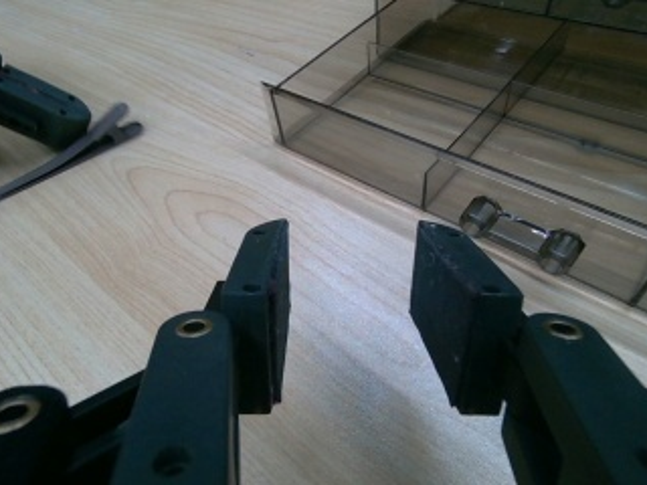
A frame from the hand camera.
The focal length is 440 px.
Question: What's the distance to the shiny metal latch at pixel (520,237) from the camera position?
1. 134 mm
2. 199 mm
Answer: 1

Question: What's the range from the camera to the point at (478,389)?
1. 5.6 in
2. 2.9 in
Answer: 2

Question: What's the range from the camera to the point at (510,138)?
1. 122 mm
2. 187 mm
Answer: 2

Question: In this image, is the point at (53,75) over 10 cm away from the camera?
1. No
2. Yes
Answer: 2

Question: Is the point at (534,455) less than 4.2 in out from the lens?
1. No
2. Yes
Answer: 2

